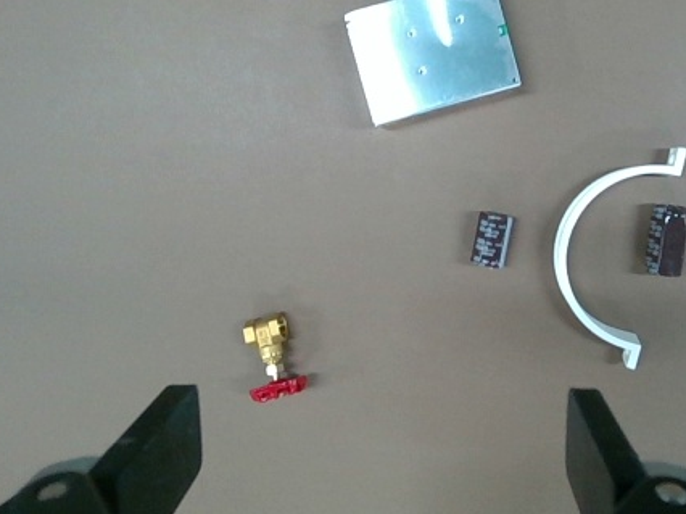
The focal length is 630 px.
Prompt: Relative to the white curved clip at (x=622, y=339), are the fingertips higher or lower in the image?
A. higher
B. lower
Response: B

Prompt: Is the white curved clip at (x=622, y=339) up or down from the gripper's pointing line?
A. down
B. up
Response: A

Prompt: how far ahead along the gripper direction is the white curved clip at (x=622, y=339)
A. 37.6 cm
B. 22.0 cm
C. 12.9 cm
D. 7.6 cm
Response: A

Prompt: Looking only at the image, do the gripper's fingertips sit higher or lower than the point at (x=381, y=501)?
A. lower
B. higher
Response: B

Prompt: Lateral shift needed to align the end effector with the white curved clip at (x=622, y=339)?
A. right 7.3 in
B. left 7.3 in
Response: A

